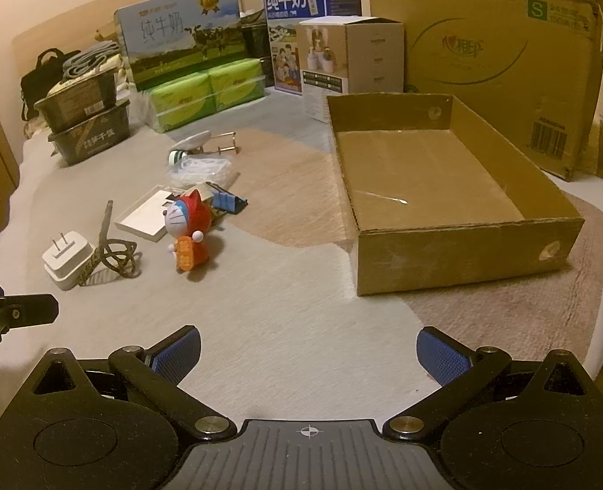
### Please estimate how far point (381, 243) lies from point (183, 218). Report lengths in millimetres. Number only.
175

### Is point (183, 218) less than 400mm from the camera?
yes

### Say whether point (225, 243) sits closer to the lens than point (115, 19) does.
yes

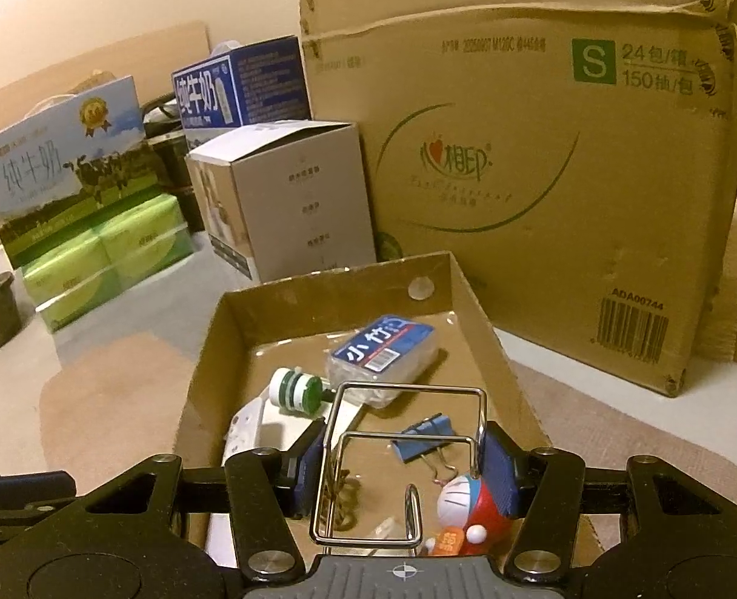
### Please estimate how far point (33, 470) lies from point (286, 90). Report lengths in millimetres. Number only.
489

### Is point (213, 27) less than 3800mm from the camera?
yes

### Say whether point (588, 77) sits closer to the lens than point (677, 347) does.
yes

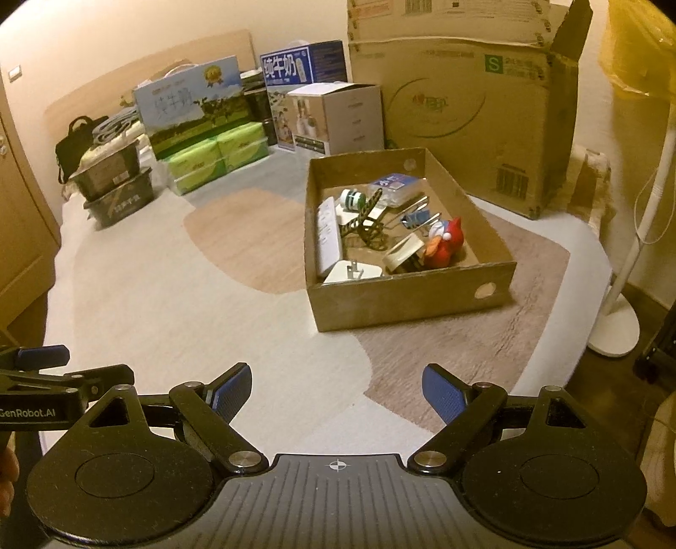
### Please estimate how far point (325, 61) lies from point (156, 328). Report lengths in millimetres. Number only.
598

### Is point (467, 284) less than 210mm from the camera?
no

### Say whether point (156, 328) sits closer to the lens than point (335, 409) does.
no

